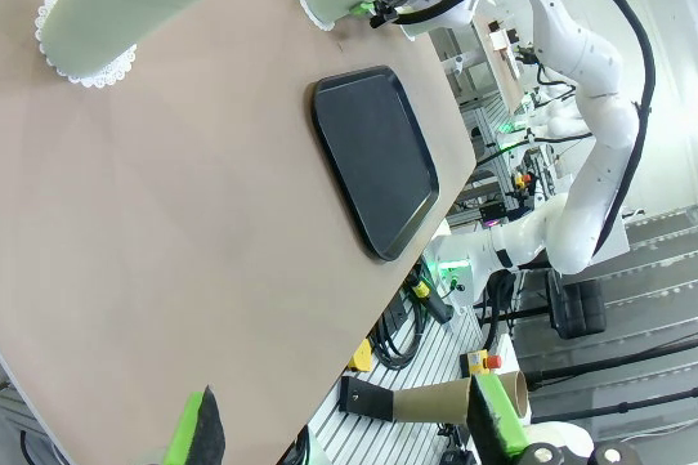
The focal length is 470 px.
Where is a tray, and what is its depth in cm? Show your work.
Position in the image: (375, 155)
Edges: (344, 74), (413, 235)
Span in pixels = sqrt((413 - 344)^2 + (235 - 74)^2) = 175 px
Actual span: about 26.5 cm
Distance from the camera = focal length * actual span / span in pixels = 470 * 26.5 / 175 = 71.2 cm
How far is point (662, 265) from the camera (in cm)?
391.7
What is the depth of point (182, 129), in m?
0.387
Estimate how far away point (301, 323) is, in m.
0.467
